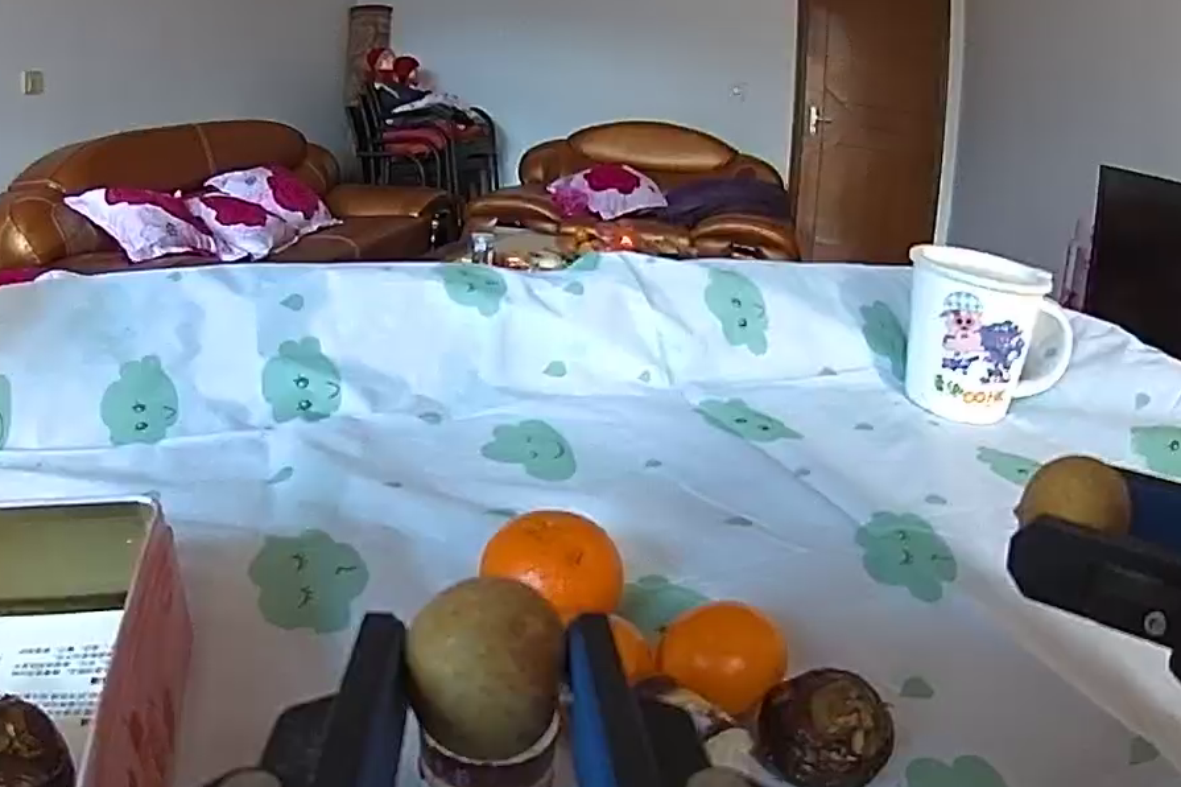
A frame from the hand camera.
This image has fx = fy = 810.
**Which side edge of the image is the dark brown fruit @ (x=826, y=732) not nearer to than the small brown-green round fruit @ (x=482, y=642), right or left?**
Left

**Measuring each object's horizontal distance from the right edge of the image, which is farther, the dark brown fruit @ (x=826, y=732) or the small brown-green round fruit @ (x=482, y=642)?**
The small brown-green round fruit

